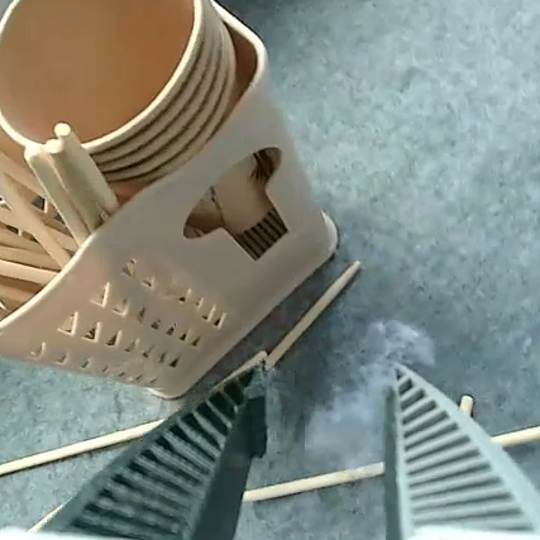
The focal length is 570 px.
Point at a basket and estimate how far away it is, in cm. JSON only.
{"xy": [153, 301], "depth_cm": 23.5}
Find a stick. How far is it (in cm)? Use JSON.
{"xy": [342, 282], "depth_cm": 31.7}
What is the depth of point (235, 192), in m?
0.228
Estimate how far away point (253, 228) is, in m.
0.264
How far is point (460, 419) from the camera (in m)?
0.107
